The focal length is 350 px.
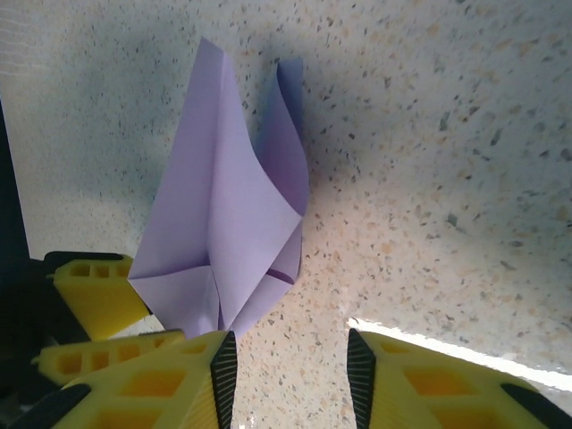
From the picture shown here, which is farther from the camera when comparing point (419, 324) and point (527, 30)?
point (419, 324)

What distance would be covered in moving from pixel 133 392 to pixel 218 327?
117 millimetres

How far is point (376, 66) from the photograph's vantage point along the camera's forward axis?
0.410 feet

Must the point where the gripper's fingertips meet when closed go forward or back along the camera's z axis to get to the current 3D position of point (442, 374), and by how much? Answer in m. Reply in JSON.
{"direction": "back", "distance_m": 0.024}

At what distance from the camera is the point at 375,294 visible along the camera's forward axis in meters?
0.14

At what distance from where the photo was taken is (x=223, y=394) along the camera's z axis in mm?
80

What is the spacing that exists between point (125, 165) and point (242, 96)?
15.4 cm

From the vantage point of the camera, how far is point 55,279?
0.18 m

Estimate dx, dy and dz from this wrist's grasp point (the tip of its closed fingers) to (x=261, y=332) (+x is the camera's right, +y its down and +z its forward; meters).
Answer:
(-0.016, 0.029, 0.102)

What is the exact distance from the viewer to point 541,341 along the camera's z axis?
4.08 inches

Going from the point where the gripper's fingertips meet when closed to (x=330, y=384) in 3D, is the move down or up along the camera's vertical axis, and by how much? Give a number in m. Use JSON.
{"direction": "down", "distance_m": 0.045}

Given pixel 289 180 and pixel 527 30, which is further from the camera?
pixel 289 180

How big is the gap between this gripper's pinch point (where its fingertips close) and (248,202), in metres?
0.06

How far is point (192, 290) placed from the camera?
176 millimetres

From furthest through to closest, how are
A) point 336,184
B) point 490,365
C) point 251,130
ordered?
point 251,130, point 336,184, point 490,365

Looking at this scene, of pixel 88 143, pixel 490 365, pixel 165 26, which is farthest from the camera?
pixel 88 143

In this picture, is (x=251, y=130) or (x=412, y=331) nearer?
(x=412, y=331)

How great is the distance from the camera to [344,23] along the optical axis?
13.1cm

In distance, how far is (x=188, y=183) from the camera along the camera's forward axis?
0.14 metres

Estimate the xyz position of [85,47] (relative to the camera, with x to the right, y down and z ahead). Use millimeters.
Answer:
(-176, -149, 302)

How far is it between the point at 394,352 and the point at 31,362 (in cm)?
15.1

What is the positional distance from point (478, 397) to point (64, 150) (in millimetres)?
444

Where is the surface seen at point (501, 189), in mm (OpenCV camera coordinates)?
(65, -9, 104)

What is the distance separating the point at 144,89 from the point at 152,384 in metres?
0.22

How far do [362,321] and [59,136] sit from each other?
404mm

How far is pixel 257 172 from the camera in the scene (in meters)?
0.12

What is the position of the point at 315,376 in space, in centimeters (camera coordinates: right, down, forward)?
(1.4, 7.8, 17.2)
